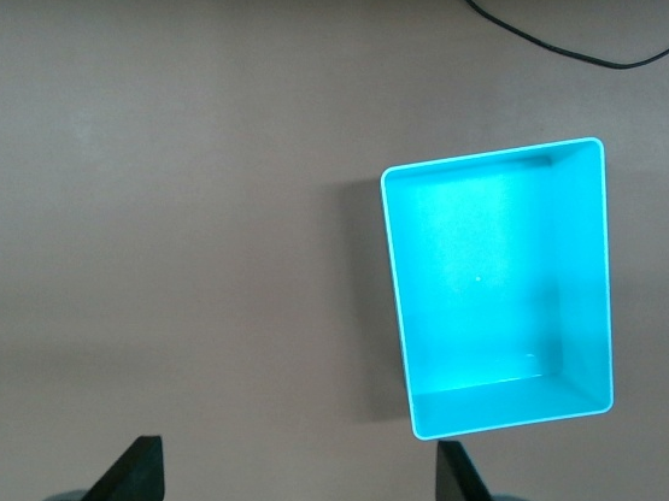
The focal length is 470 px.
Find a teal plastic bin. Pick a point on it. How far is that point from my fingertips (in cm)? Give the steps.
Where the fingertips would meet: pixel (303, 449), depth ≈ 16.4 cm
Teal plastic bin: pixel (585, 280), depth ≈ 55.0 cm
Ahead = object depth − fingertip depth = 55.0 − 16.4 = 38.6 cm
Right of the fingertips ≈ 30.8 cm
Down from the fingertips ≈ -6.0 cm
Straight-line distance = √(ahead² + right² + down²) = √(38.6² + 30.8² + (-6.0)²) = 49.7 cm
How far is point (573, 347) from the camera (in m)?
0.602
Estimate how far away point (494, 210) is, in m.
0.605
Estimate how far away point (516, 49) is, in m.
0.575
